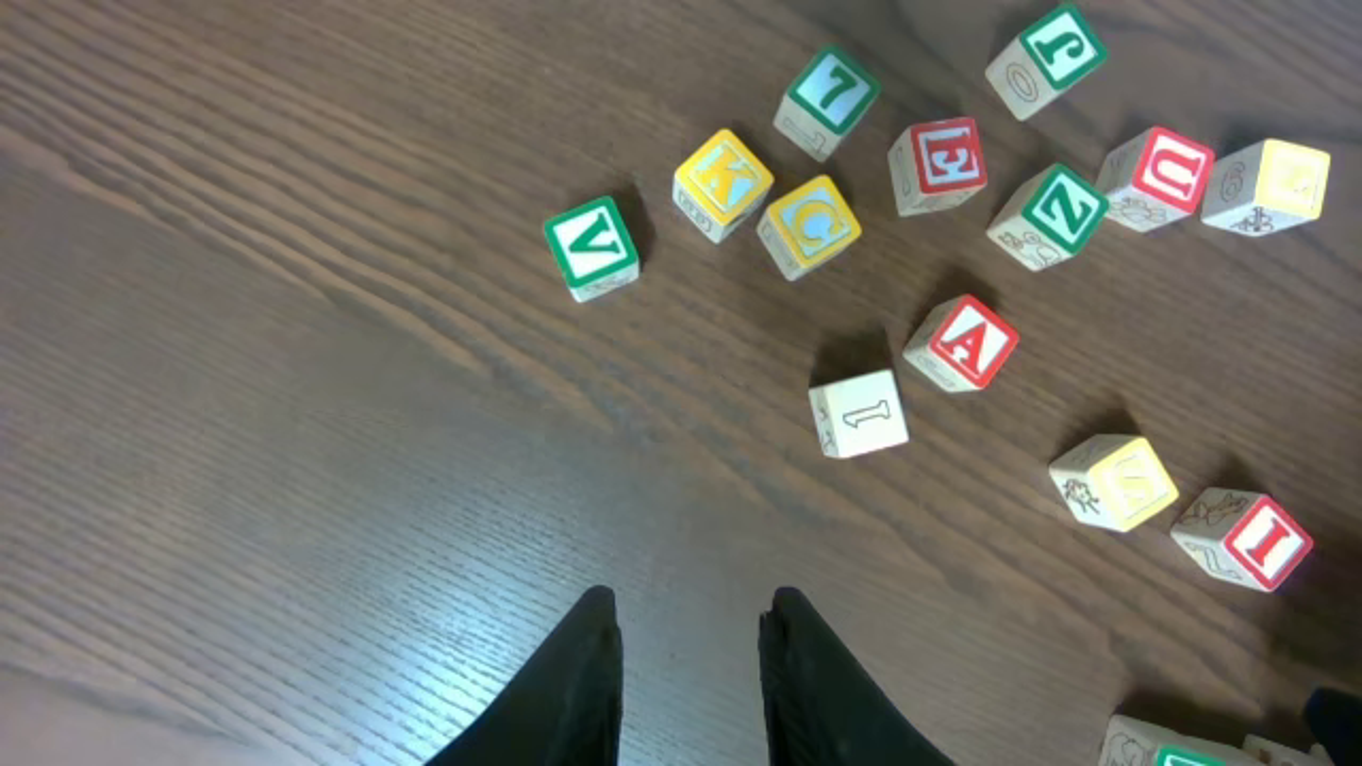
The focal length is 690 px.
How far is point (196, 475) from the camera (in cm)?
29.1
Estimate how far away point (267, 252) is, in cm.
29.8
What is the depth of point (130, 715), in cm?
28.4
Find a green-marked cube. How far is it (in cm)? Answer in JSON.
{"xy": [588, 235], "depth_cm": 27.5}
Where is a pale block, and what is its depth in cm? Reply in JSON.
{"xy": [858, 407], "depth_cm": 27.7}
